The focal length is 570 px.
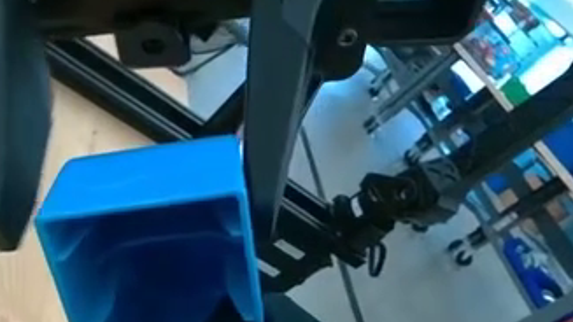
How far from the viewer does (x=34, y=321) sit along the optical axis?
330mm

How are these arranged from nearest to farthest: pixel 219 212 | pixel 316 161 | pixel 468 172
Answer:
pixel 219 212 < pixel 468 172 < pixel 316 161

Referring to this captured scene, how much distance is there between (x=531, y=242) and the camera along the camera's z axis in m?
3.934

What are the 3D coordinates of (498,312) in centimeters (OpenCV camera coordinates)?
(147.8, 107.9, 417.3)

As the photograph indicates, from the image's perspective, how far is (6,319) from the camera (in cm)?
31.6

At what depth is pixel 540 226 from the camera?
3966mm

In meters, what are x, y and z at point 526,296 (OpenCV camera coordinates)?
(1.455, 0.843, 3.659)

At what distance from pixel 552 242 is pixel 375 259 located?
3.464 metres

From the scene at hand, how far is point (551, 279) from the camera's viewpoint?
3.702 m

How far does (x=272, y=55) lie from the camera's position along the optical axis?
0.112 metres

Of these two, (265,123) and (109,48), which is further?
(109,48)

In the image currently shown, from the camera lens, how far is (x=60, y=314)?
0.349 metres

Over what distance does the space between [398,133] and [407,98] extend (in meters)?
0.308

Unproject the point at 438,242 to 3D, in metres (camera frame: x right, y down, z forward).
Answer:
(1.171, 0.648, 4.620)

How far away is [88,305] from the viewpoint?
0.091 m

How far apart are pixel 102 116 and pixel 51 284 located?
0.230 meters

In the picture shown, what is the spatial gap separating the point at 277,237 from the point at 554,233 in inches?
143.04

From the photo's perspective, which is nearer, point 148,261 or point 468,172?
point 148,261

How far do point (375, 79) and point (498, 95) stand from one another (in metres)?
1.553

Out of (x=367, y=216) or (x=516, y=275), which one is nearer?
(x=367, y=216)

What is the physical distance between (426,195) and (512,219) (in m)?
3.706

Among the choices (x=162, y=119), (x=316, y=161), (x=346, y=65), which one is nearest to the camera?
(x=346, y=65)

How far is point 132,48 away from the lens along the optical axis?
0.508 feet
